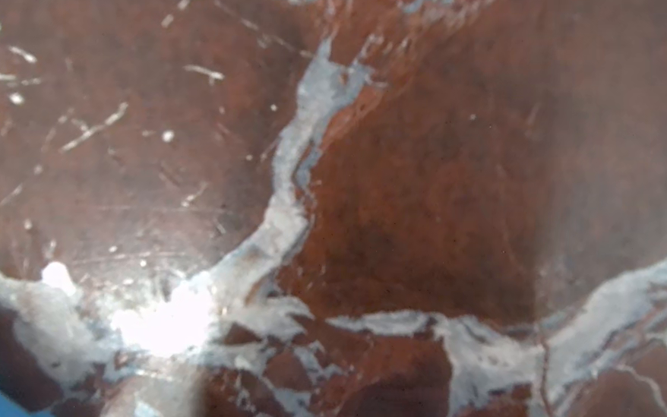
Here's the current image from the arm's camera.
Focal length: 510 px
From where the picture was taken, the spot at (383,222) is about 8.9 cm away.
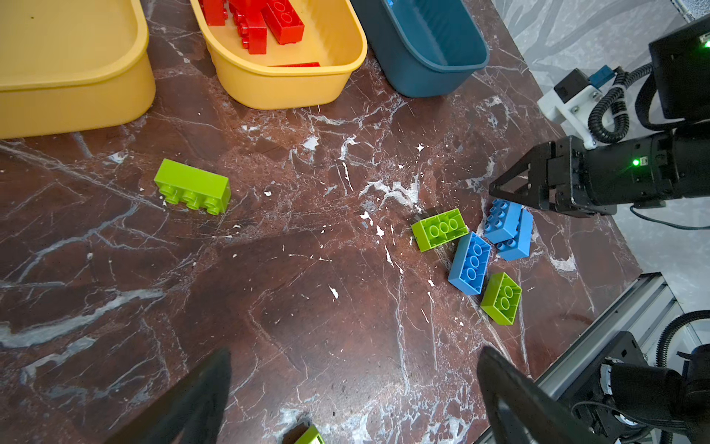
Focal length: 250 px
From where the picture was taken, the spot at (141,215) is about 20.7 cm away.
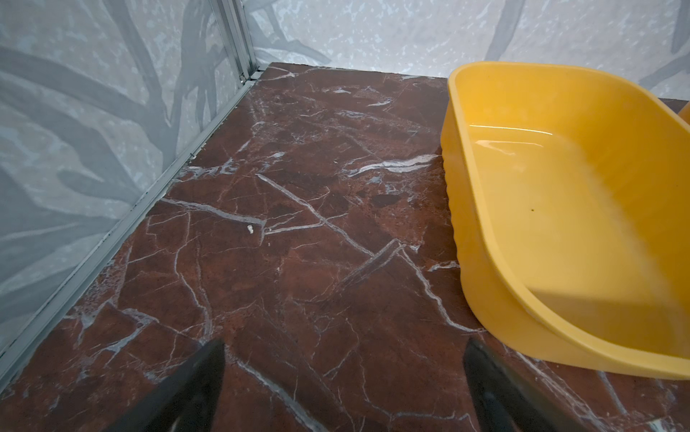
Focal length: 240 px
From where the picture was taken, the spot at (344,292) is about 17.6 cm away.
